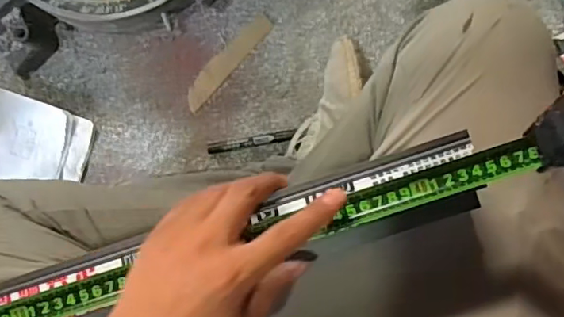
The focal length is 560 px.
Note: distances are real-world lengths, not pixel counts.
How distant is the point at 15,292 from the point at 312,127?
0.40m

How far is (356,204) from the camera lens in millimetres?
388

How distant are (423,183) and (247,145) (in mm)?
404

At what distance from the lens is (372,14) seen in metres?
0.75

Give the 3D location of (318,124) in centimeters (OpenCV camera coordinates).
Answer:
(4.5, -4.0, 68.9)

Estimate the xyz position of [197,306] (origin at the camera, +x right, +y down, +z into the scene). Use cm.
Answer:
(-5.0, 9.0, 33.4)

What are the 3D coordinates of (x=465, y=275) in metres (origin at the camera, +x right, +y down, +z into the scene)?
(0.143, 0.092, 0.430)

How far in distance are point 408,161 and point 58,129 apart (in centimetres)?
57.7

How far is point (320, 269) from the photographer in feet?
1.45

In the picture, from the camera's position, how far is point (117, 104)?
0.80 meters

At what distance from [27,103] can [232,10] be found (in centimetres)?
32.1

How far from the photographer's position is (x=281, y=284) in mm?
378

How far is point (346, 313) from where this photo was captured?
434 mm

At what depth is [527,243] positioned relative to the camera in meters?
0.42

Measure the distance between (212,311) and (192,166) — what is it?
18.14 inches

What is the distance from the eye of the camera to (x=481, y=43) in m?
0.48

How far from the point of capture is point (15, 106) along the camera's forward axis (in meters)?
0.81

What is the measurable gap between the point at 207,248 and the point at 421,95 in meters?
0.25
